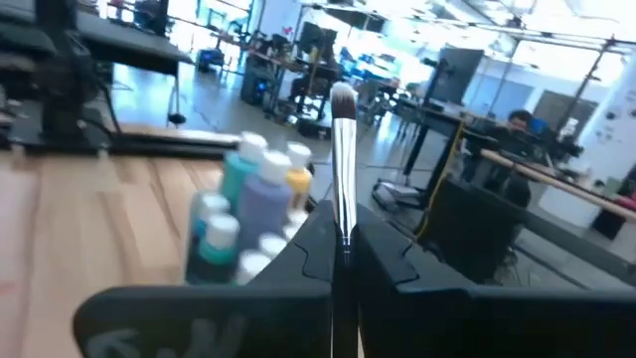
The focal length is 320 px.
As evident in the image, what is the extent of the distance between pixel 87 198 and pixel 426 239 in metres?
2.426

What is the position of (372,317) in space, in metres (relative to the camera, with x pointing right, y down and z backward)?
(0.014, 0.033, -0.076)

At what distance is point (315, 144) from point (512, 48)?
301.6 centimetres

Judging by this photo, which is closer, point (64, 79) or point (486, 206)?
point (64, 79)

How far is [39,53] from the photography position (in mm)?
248

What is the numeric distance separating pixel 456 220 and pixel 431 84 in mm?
1200

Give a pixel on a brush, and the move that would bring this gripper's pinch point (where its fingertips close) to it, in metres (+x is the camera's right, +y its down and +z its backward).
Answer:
(343, 159), offset (-0.003, -0.024, 0.019)

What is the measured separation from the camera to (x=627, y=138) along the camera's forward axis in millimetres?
3116

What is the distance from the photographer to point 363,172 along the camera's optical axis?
146.39 inches

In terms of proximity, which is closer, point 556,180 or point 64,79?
point 64,79

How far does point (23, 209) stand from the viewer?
0.378 meters

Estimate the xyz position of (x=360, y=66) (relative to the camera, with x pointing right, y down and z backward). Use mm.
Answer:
(704, -1786, -5016)

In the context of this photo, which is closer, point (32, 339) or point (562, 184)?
point (32, 339)

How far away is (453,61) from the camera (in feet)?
8.750

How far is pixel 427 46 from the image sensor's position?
4.928m

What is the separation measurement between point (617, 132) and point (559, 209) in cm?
99.8

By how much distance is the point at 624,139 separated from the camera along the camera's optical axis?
312.6 cm

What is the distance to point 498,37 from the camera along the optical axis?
4.464 meters
